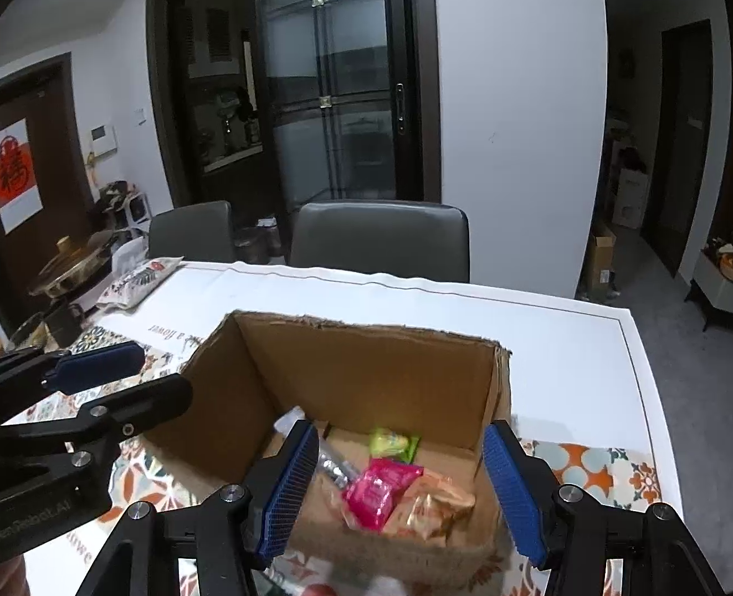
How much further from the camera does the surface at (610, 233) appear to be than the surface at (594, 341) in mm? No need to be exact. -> 701
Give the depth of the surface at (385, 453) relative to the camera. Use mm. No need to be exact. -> 301
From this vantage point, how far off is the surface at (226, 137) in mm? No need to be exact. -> 2647
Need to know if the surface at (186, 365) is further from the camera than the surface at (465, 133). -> Nope
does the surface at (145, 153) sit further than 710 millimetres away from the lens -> Yep
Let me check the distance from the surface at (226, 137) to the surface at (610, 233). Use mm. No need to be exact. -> 2961
